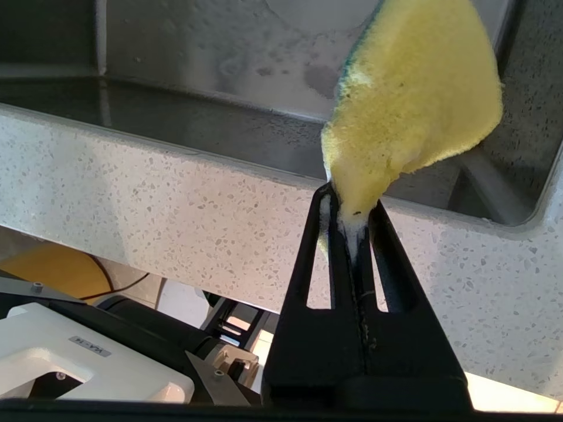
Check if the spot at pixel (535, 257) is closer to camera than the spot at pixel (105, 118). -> yes
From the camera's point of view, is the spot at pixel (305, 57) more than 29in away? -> no
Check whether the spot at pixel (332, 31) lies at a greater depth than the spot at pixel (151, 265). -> yes
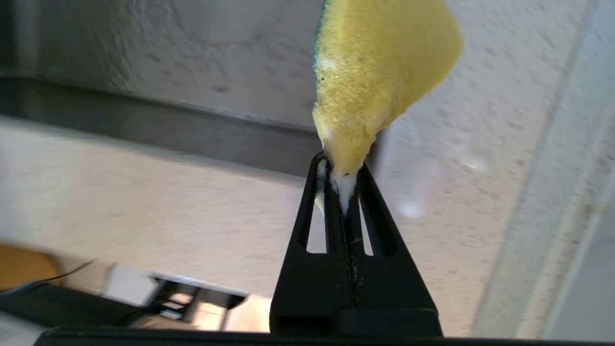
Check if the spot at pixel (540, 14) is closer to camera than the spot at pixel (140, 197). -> yes
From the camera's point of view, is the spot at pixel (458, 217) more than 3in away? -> yes
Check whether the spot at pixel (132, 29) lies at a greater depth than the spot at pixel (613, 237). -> yes
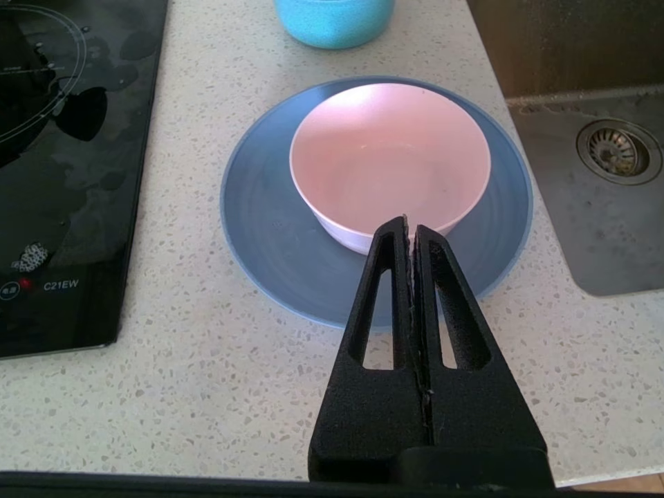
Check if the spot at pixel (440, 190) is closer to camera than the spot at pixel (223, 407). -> no
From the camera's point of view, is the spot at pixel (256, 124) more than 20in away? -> no
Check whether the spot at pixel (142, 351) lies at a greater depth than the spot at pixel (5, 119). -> no
